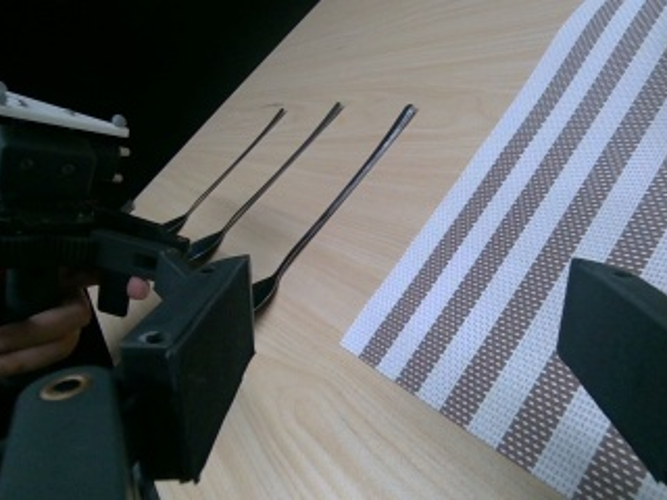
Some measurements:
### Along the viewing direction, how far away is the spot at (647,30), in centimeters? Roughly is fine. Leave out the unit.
19

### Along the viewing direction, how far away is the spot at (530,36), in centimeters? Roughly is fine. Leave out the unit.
25

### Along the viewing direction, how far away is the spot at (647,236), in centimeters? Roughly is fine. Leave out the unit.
14

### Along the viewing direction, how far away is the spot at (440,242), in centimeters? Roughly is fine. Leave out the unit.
19

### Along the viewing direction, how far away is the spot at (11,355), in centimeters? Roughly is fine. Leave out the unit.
27

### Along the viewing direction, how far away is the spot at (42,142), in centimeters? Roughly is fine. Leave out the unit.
24

